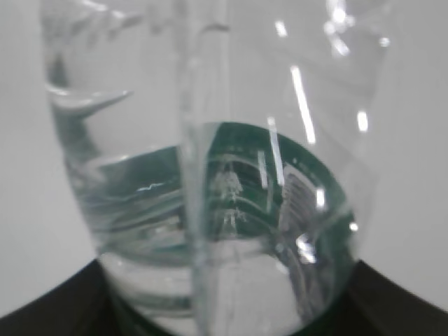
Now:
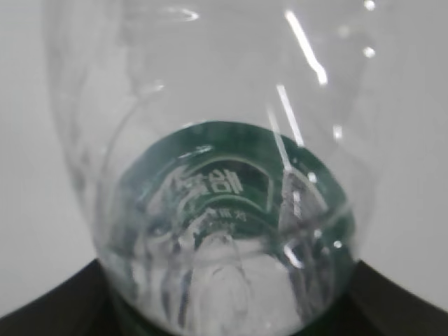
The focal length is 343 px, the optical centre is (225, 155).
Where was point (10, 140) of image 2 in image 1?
[18, 88]
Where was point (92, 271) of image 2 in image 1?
on the gripper
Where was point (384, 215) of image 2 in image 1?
hidden
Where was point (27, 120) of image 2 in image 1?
[40, 73]
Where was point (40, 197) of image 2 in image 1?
[27, 155]
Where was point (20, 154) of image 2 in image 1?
[23, 105]
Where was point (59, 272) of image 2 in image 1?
[20, 238]
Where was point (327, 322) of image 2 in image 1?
on the gripper
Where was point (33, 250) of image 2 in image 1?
[4, 208]
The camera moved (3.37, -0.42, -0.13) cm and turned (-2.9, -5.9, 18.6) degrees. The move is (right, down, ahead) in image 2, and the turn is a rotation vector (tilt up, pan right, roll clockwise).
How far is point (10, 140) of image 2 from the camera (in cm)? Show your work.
In image 1: (18, 88)
Lens distortion: small
With the camera's turn undone = (18, 88) rotated by (2.9, 5.9, -18.6) degrees = (50, 135)
Shift in x = 50 - 10 = 40 px
Pixels from centre = 50 - 225 = -175 px
Depth = (focal length * move right - pixels from centre * move ahead) / shift = (343 * 3.37 - (-175) * (-0.13)) / 40 = (1155.91 - 22.75) / 40 = 1133.16 / 40 = 28.3 cm
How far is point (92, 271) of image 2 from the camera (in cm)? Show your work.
In image 1: it moves with the camera, so can't triangulate
Depth: about 8.2 cm
